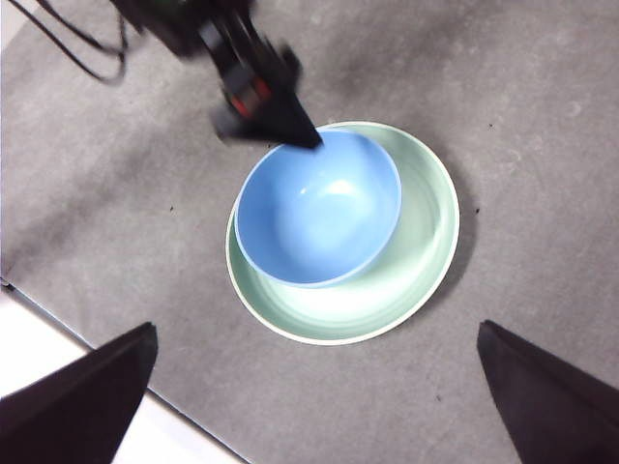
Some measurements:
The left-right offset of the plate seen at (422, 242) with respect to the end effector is 8.5 cm right.
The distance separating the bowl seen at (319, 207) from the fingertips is 27.7 cm.
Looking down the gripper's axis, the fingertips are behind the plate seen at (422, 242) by 22.4 cm.
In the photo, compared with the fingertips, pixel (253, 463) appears lower.
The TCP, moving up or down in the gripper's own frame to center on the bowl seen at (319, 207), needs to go 5.1 cm down.
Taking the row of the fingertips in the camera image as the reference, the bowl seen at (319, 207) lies above it.
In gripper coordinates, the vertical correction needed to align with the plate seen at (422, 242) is 6.6 cm down.
